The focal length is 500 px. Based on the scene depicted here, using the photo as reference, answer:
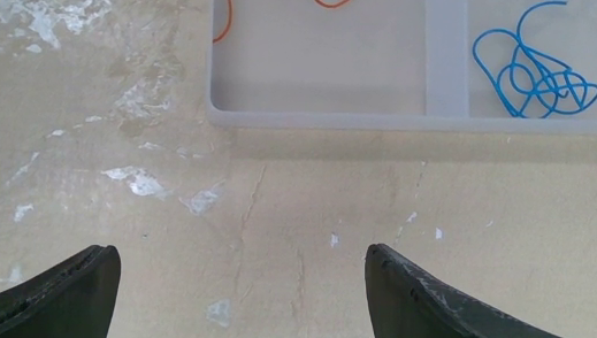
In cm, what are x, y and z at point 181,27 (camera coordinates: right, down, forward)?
(-7.4, -8.9, 30.5)

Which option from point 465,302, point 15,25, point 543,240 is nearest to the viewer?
point 465,302

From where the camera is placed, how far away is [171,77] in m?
0.30

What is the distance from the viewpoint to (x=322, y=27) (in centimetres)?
32.0

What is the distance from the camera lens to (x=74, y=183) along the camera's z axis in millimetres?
289

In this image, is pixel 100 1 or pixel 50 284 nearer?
pixel 50 284

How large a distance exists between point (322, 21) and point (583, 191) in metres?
0.22

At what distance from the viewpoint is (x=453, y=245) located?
33.6cm

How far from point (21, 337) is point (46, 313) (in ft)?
0.03

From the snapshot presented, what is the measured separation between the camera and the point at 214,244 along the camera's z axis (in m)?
0.30

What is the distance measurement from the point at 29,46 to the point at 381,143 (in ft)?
0.74

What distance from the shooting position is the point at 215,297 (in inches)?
11.96

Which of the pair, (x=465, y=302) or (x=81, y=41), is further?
(x=81, y=41)

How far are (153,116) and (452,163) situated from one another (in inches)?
7.78

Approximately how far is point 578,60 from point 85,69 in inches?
13.05

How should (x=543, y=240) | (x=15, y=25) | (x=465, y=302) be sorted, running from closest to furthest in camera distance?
(x=465, y=302)
(x=15, y=25)
(x=543, y=240)

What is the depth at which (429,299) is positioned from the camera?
0.326ft

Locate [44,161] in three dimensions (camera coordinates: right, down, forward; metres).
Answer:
(-0.153, -0.005, 0.286)

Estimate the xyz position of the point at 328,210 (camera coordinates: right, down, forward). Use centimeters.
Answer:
(1.9, 2.7, 32.0)

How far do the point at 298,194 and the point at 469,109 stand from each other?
0.13m

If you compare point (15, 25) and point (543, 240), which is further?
point (543, 240)

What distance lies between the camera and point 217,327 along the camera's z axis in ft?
1.00

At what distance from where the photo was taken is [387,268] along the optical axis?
12.5 cm
